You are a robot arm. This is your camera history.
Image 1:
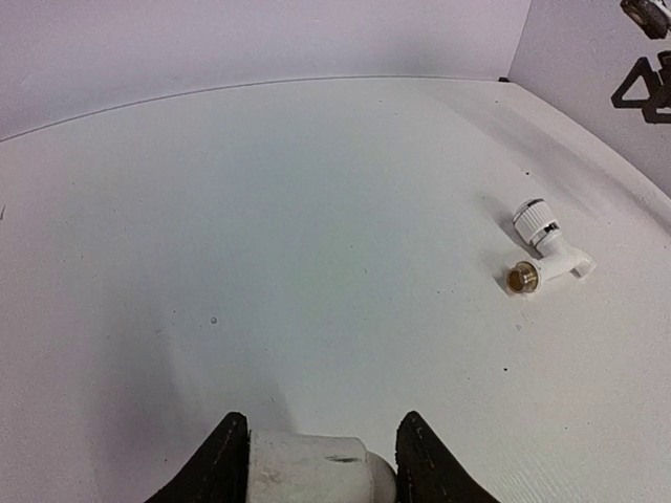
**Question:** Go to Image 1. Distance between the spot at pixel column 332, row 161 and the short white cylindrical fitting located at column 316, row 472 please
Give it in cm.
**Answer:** about 31.3 centimeters

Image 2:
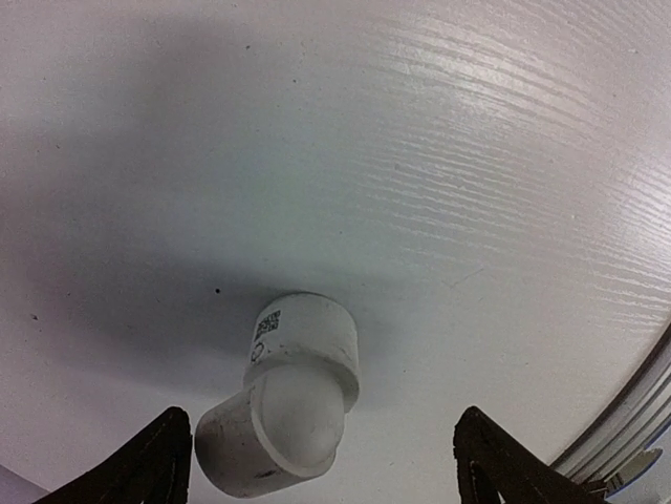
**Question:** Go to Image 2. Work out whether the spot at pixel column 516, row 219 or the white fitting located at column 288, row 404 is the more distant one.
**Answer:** the spot at pixel column 516, row 219

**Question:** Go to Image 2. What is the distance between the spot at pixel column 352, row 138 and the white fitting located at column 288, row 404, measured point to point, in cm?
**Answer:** about 7.6 centimeters

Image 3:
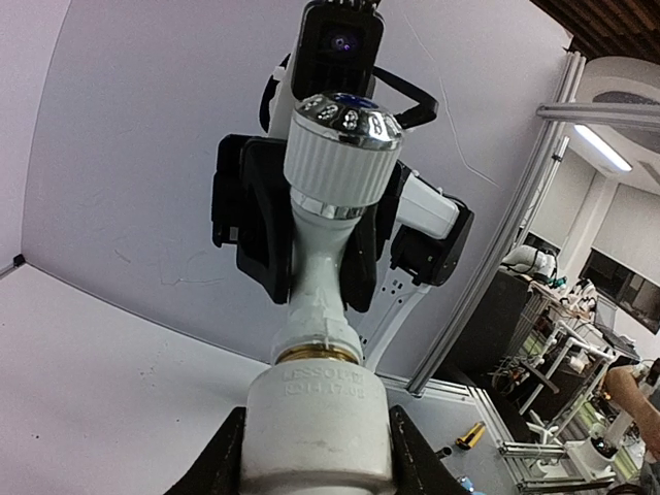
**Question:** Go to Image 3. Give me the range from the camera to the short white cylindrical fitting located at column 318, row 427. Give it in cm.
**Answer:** about 6.7 centimeters

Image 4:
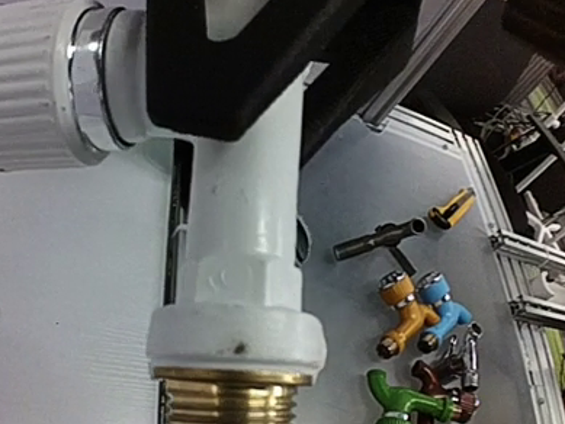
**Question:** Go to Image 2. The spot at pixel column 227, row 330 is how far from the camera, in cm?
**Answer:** about 13.3 centimeters

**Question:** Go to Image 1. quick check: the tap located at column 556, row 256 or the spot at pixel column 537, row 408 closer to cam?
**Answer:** the spot at pixel column 537, row 408

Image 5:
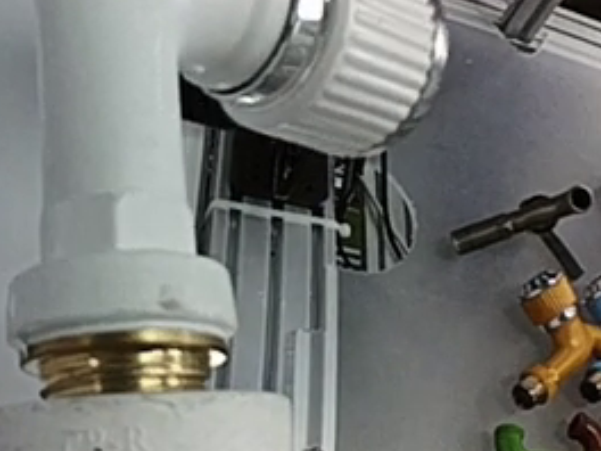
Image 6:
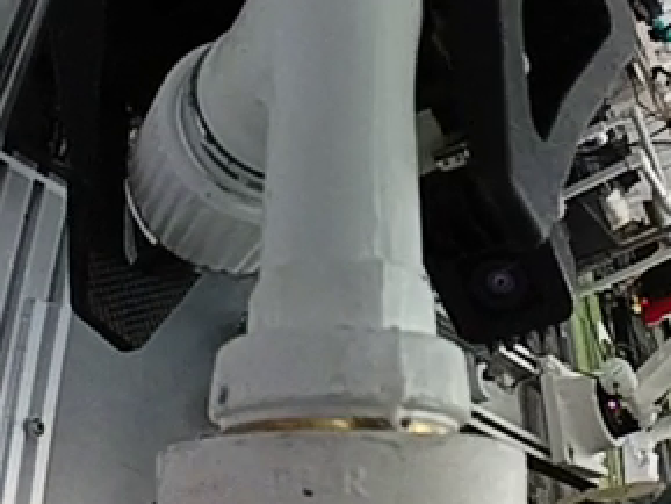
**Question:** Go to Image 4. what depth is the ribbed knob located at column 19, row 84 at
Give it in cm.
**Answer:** about 7.9 centimeters

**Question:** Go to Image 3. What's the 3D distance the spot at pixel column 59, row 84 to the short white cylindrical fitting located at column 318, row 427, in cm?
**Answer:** about 83.1 centimeters

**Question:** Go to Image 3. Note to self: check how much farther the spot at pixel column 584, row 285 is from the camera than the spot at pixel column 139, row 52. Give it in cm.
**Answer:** about 169.9 centimeters

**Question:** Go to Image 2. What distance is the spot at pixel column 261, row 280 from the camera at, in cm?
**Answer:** about 12.2 centimeters

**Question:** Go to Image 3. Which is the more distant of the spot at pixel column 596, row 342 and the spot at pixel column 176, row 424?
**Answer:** the spot at pixel column 596, row 342

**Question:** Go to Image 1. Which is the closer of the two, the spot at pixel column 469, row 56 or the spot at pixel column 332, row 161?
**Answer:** the spot at pixel column 332, row 161

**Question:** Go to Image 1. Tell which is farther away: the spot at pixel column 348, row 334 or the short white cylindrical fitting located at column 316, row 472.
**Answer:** the spot at pixel column 348, row 334

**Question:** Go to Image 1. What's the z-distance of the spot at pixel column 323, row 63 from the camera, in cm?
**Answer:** about 55.4 centimeters

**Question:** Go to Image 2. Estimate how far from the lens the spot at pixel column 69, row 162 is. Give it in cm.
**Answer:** about 10.2 centimeters

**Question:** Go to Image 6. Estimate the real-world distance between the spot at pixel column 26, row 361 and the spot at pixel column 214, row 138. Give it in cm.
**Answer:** about 39.0 centimeters

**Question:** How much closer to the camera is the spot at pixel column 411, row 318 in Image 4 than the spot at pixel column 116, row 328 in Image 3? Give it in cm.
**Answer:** 8.3 centimeters

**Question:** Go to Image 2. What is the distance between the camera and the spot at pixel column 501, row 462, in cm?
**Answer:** about 6.4 centimeters

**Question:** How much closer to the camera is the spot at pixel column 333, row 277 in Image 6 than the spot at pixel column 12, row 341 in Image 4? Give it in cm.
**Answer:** 27.6 centimeters

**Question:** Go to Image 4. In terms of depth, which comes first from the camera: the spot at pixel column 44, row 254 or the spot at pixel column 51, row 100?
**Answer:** the spot at pixel column 51, row 100

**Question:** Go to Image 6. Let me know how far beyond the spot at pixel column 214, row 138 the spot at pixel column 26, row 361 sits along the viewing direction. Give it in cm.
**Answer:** about 33.9 centimeters

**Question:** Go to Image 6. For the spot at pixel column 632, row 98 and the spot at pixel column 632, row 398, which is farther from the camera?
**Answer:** the spot at pixel column 632, row 98

